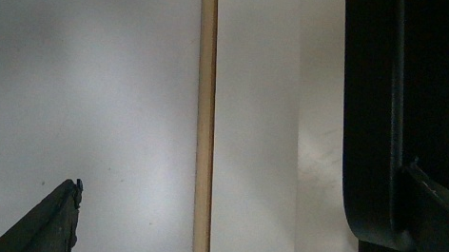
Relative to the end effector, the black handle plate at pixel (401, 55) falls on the right.
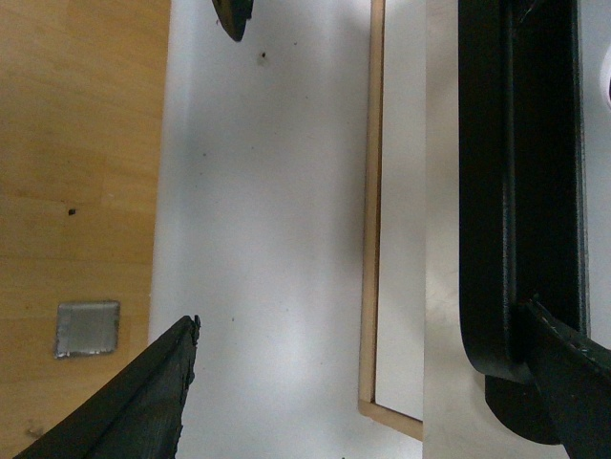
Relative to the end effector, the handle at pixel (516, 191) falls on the right.
